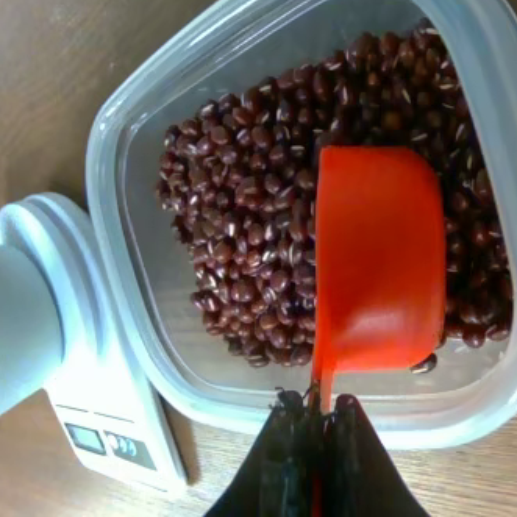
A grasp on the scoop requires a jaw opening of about 0.028 meters.
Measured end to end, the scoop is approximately 0.052 meters.
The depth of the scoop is 0.109 meters.
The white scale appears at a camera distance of 0.344 meters.
